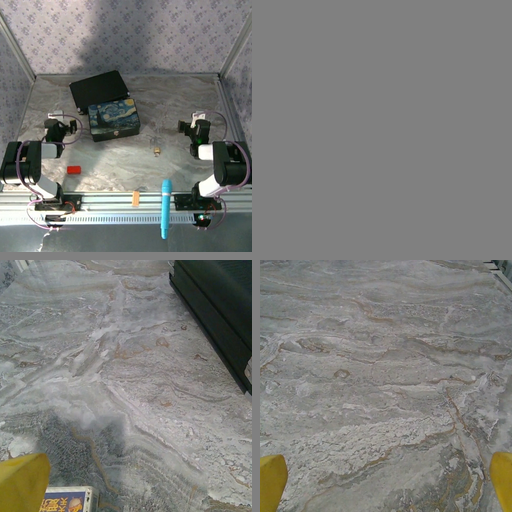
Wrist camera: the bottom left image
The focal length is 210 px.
To line up with the small printed box @ <67, 499>, the gripper must shift left.
To line up with the black case @ <250, 318>, the gripper must shift right.
The along-axis distance from the fingertips to the black case @ <250, 318> works out to 8.1 cm.
On the wrist cam picture, the black case @ <250, 318> is away from where the fingers aim, vertically, by 5.3 cm up.
